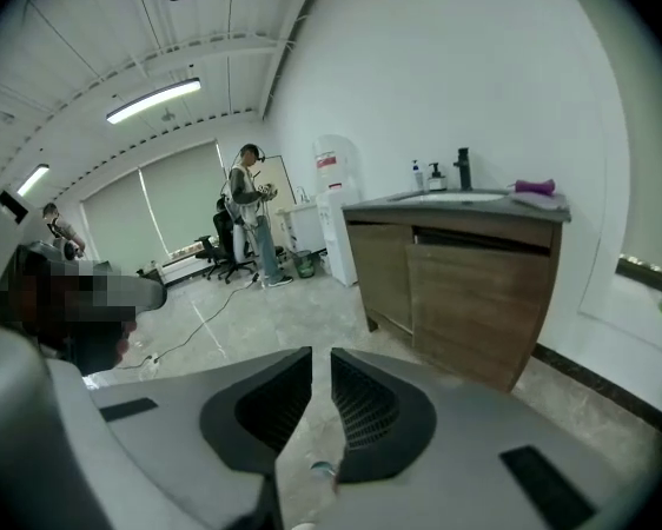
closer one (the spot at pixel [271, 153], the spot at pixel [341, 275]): the spot at pixel [341, 275]
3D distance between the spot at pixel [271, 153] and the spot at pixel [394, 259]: 383 cm
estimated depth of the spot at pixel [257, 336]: 123 cm
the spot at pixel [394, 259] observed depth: 67 cm
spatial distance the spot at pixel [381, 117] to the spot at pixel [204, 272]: 416 cm
